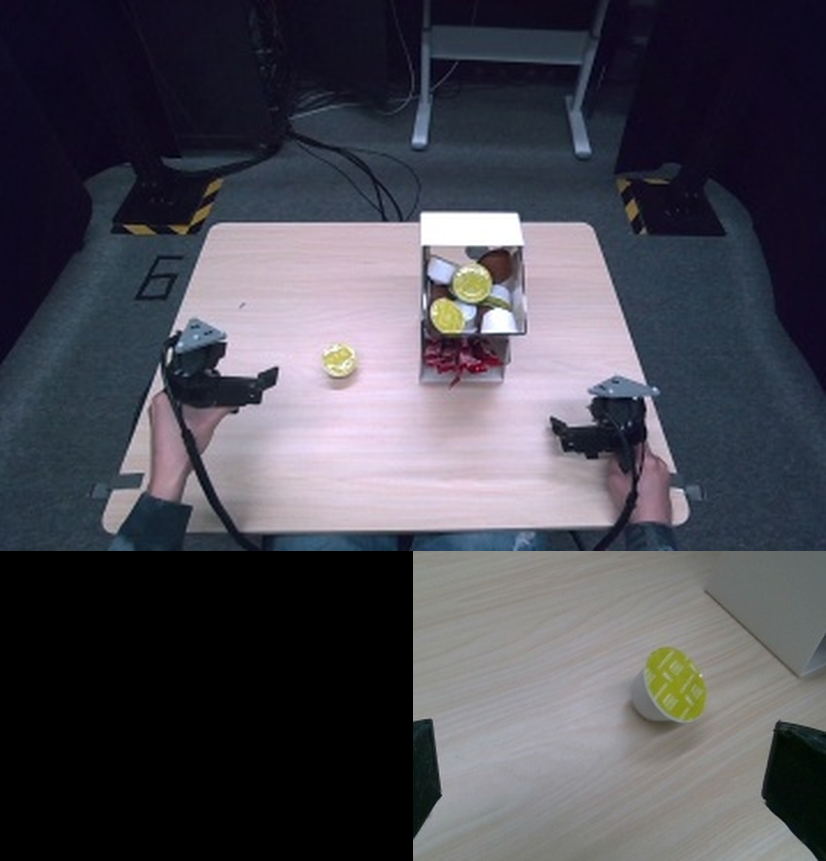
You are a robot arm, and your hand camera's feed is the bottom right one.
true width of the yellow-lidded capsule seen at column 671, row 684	5 cm.
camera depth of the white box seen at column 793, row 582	26 cm.
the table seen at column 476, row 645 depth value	27 cm.
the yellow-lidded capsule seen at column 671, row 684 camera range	22 cm.
